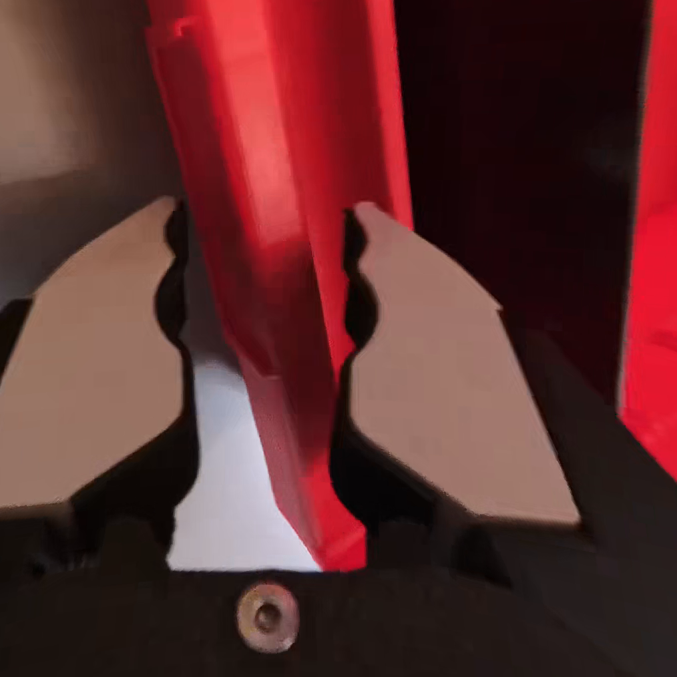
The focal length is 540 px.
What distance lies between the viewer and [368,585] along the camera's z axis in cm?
5.8

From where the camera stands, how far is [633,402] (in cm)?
19.4

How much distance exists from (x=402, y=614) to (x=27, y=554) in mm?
39

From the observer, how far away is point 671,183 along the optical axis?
0.280 m

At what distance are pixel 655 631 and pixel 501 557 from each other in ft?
0.047

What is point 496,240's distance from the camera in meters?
0.158

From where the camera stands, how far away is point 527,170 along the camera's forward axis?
0.138m

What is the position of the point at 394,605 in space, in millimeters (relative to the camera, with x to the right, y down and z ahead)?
(4, 24, 57)

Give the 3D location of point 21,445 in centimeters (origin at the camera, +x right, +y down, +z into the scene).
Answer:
(-4.1, 1.3, 6.7)

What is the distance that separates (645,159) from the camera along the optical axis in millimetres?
260

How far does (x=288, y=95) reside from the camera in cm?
14.3

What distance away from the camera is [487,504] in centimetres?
7.1

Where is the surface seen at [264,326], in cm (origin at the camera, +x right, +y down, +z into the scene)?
(-1.7, -0.4, 11.7)

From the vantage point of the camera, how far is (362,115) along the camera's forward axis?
0.160 meters
